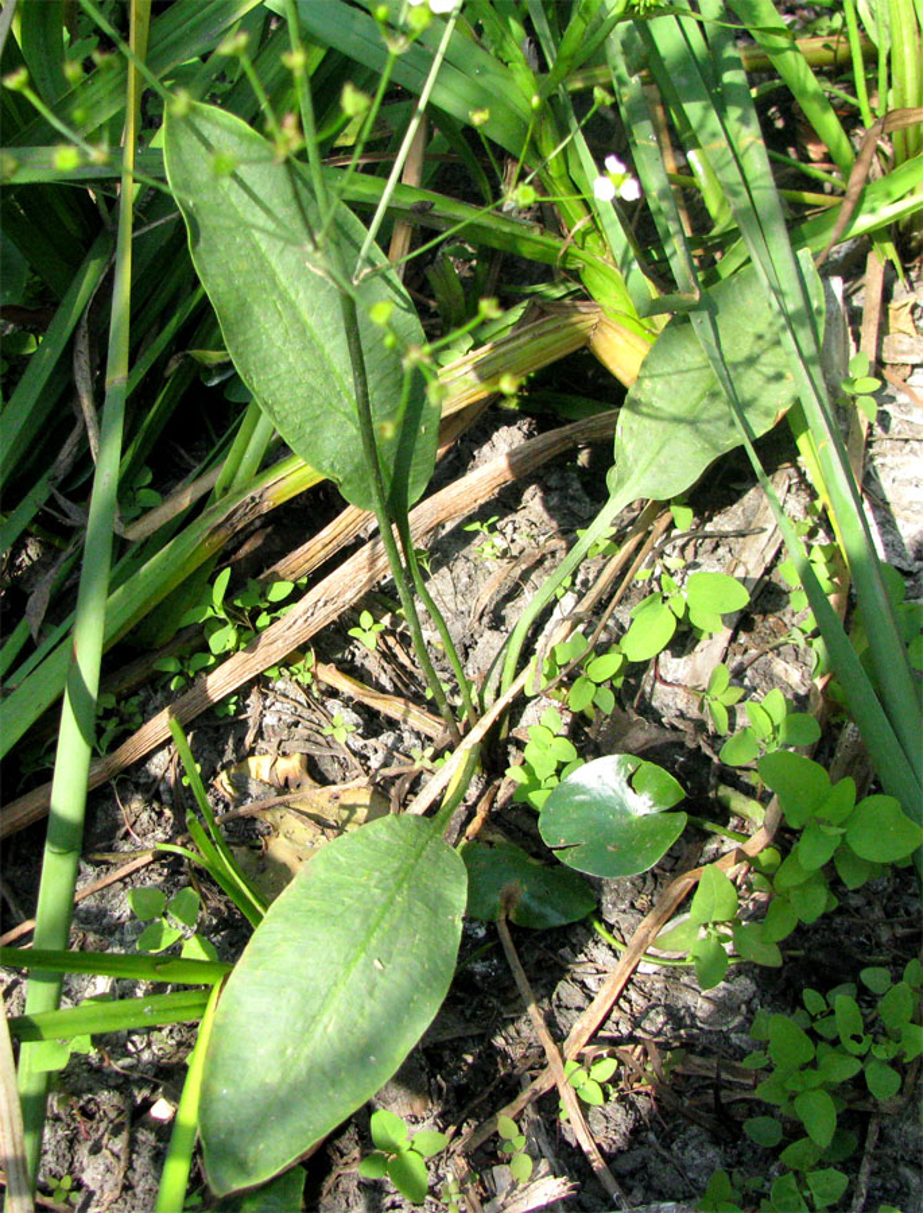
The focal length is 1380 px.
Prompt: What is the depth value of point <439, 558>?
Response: 54.4 cm

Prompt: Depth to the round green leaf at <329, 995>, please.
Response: 37.9 cm

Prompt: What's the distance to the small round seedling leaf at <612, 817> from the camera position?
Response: 44.3 cm

